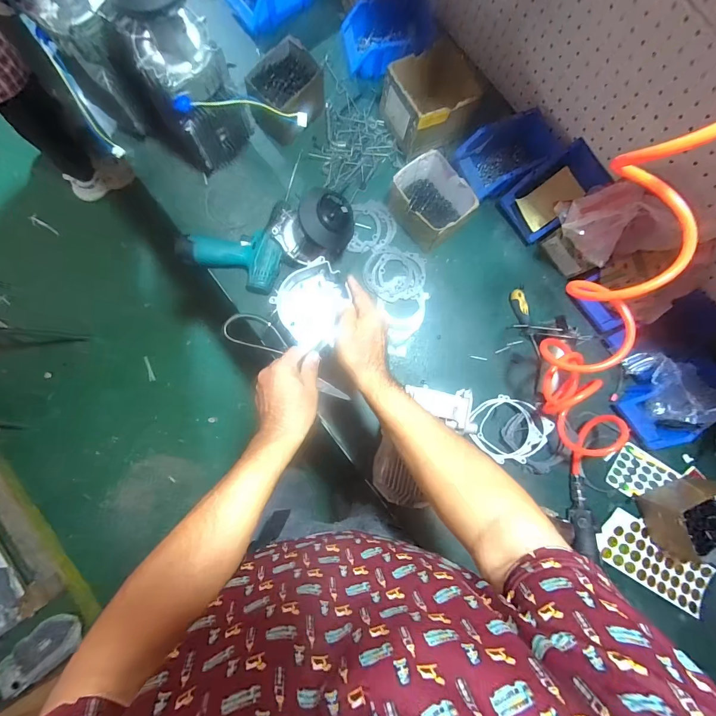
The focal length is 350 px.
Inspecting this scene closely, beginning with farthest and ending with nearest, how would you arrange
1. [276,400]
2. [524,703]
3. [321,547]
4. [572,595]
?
[276,400]
[321,547]
[572,595]
[524,703]

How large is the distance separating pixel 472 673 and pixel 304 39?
42.90 inches

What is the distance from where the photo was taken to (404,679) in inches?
7.47

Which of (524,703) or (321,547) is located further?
(321,547)

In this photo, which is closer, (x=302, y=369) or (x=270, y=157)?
(x=302, y=369)

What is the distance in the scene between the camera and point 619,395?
72.0 cm

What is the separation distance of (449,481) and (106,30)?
0.818 meters

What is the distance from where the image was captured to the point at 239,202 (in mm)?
737

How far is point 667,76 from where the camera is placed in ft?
1.744

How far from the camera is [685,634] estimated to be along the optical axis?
27.13 inches

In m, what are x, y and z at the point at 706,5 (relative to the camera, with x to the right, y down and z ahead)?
(0.459, -0.463, 0.456)

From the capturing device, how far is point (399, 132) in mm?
713

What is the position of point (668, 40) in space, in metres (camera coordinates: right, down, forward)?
(0.452, -0.463, 0.505)

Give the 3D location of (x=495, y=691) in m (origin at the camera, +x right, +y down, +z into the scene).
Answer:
(0.072, 0.173, 0.180)

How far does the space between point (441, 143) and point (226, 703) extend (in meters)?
0.881

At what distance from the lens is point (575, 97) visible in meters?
0.656

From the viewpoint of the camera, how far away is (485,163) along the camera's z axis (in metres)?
0.751

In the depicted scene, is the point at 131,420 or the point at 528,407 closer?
the point at 528,407

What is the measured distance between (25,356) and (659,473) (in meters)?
2.030

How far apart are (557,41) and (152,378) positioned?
60.83 inches

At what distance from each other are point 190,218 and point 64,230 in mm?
1190

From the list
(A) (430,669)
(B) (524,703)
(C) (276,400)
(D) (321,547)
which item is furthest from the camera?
(C) (276,400)

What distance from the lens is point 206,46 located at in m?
0.531
